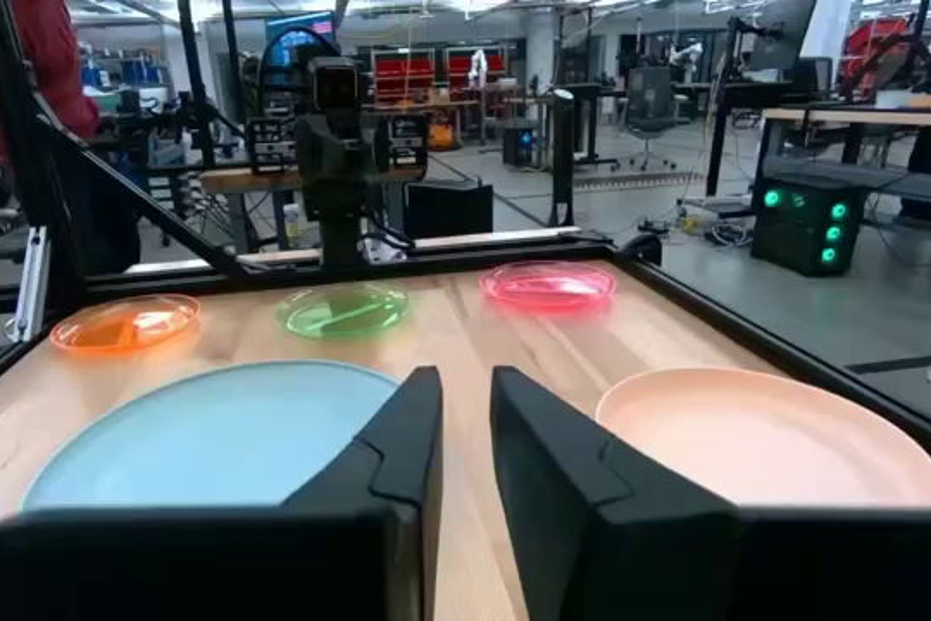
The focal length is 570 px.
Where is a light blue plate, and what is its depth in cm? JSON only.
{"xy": [223, 440], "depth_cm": 40.0}
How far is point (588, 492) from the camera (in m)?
0.062
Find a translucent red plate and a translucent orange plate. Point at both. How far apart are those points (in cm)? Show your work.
Translucent red plate: pixel (537, 285), depth ≈ 66.4 cm
Translucent orange plate: pixel (130, 325), depth ≈ 63.1 cm
Difference across the image ≈ 46.6 cm
Depth difference = 66.4 − 63.1 = 3.3 cm
Total distance = √(difference across the image² + depth difference²) = √(46.6² + 3.3²) = 46.7 cm
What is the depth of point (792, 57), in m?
3.154
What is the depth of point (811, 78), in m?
3.168
